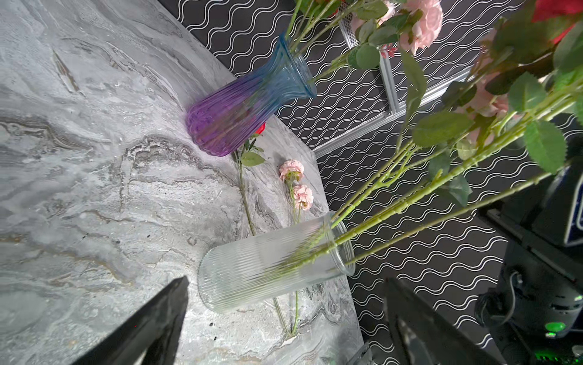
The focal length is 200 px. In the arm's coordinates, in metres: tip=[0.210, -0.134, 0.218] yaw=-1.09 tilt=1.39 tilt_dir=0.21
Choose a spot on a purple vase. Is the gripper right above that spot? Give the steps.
Purple vase: at (223, 119)
Going straight down, the gripper lands at: (85, 338)
Gap right in the image: about 0.009 m
Gap up in the image: about 0.267 m
Image right, in the arm's axes = (cos(yaw), sin(yaw)) = (cos(-1.09), sin(-1.09)) = (0.462, -0.887)
Image up, in the arm's axes = (-sin(yaw), cos(yaw)) = (0.887, 0.462)
Move = gap right * image right + gap up * image up = 0.009 * (0.462, -0.887) + 0.267 * (0.887, 0.462) = (0.241, 0.115) m
New position = tip + move = (0.210, -0.134) + (0.241, 0.115) = (0.451, -0.019) m
Length of the move = sqrt(0.241^2 + 0.115^2) = 0.267 m
Lined up (within 0.02 m)? 0.267 >= 0.02, so no
